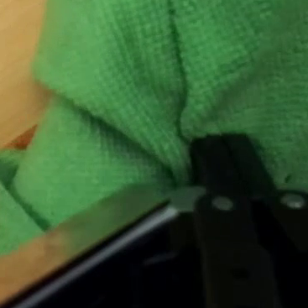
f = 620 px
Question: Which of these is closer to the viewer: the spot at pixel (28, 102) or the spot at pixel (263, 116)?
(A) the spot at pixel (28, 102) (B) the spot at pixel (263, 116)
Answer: (B) the spot at pixel (263, 116)

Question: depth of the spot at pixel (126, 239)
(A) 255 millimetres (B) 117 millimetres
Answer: (B) 117 millimetres

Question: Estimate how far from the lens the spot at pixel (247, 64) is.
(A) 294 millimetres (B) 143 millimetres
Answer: (B) 143 millimetres

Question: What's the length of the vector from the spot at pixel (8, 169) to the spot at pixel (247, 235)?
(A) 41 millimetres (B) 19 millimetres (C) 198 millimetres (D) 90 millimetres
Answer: (D) 90 millimetres

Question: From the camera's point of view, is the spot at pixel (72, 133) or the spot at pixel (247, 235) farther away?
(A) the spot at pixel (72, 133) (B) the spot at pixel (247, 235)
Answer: (A) the spot at pixel (72, 133)

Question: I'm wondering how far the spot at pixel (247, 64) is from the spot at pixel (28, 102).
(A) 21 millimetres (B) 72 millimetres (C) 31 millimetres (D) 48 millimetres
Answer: (B) 72 millimetres

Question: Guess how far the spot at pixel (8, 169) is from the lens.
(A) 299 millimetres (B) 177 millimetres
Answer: (B) 177 millimetres

